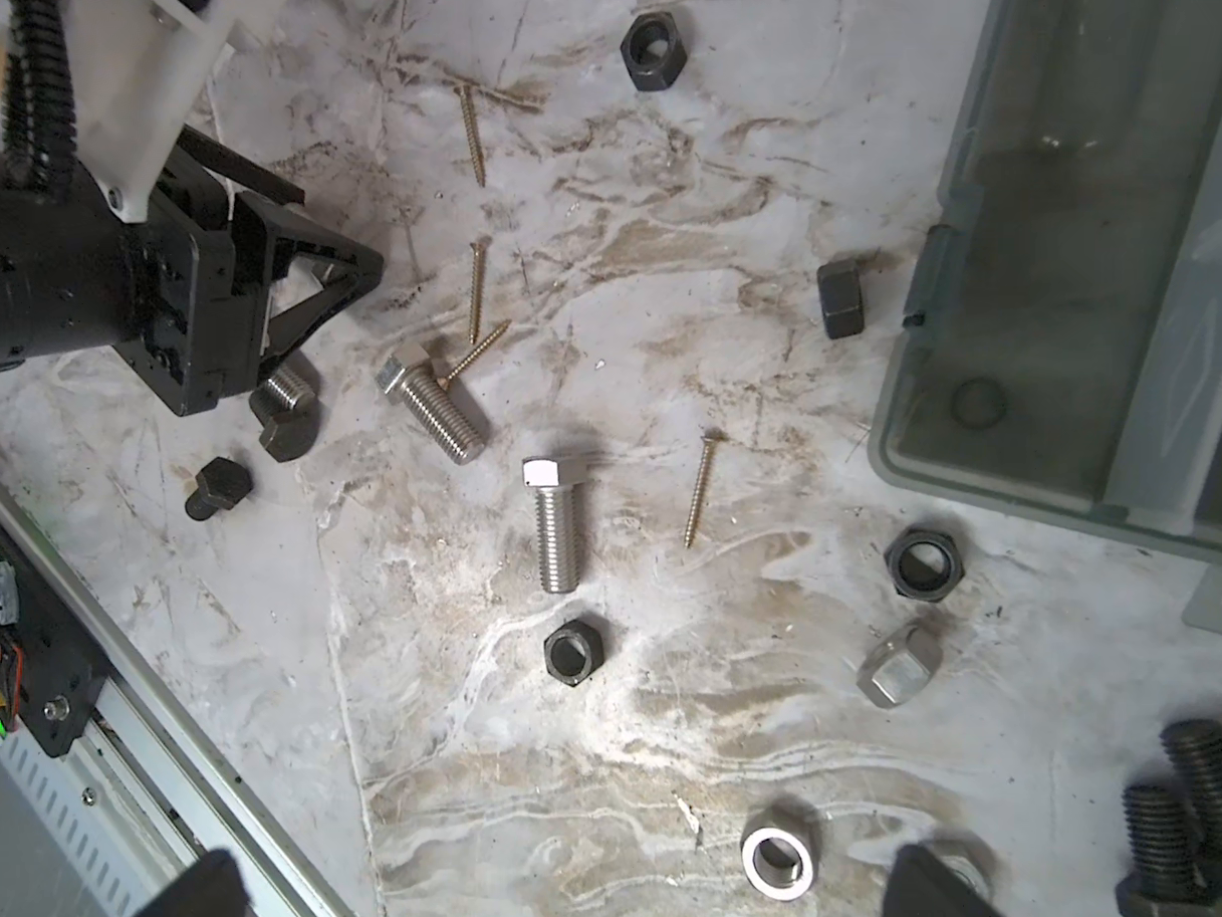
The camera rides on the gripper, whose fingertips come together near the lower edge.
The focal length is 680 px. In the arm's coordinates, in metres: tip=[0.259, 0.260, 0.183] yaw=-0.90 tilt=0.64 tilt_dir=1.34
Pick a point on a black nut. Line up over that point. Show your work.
Black nut: at (651, 48)
Where the gripper would land: (750, 653)
Error right in the picture ≈ -0.033 m
Error up in the picture ≈ 0.210 m
Picture right, in the arm's axes = (cos(yaw), sin(yaw)) = (cos(-0.90), sin(-0.90)) = (0.622, -0.783)
Picture up, in the arm's axes = (-sin(yaw), cos(yaw)) = (0.783, 0.622)
Move = error right · picture right + error up · picture up = -0.033 · (0.622, -0.783) + 0.210 · (0.783, 0.622) = (0.144, 0.156) m
Goal = tip + move = (0.259, 0.260) + (0.144, 0.156) = (0.403, 0.416) m
Length of the move = √(0.144² + 0.156²) = 0.212 m
Lined up to begin with (within 0.02 m)? 0.212 ≥ 0.02, so no
